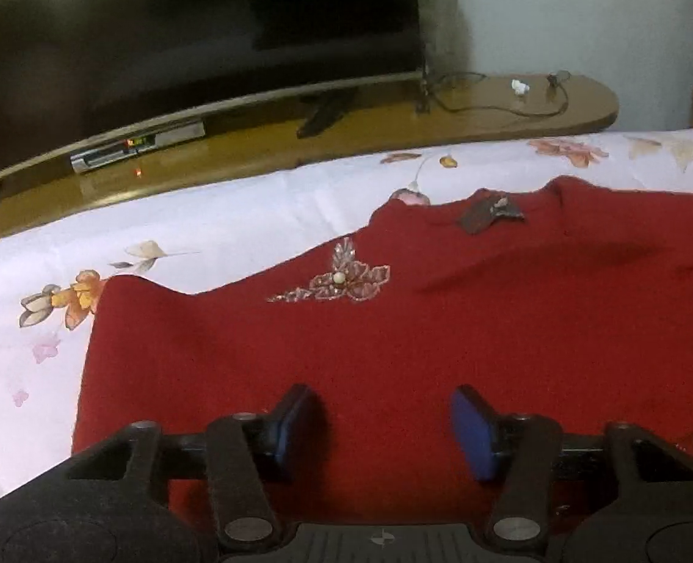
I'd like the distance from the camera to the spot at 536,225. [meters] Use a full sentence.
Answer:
Relative to the camera, the spot at 536,225 sits at a depth of 0.249 meters.
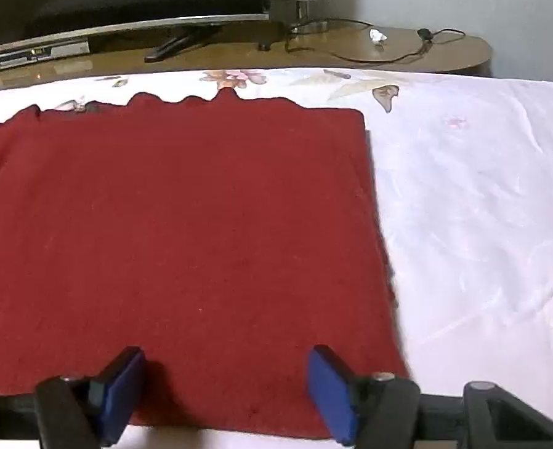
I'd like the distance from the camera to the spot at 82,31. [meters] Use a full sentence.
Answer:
Relative to the camera, the spot at 82,31 sits at a depth of 0.879 meters.
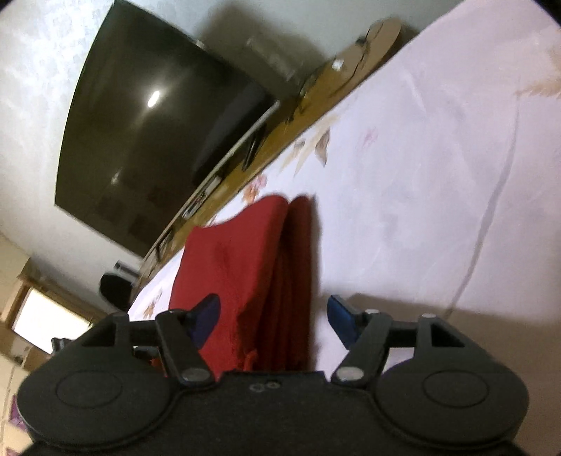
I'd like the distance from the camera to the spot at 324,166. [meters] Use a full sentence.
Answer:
Relative to the camera, the spot at 324,166 sits at a depth of 0.296 meters.
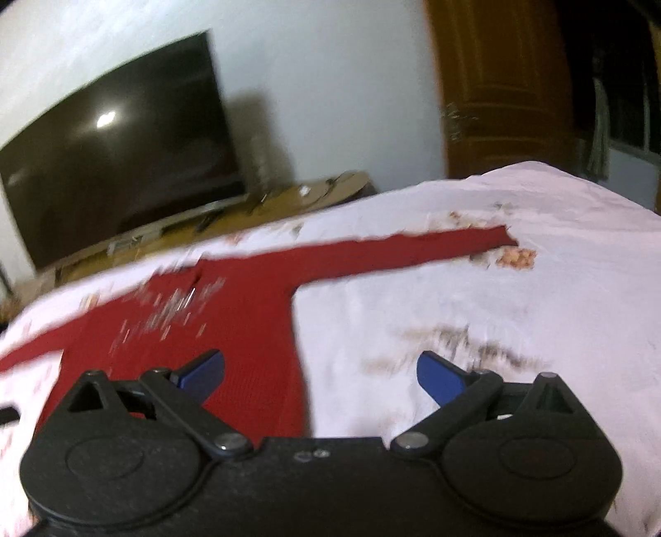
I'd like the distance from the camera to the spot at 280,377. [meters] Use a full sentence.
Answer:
Relative to the camera, the spot at 280,377 sits at a depth of 0.322 meters.
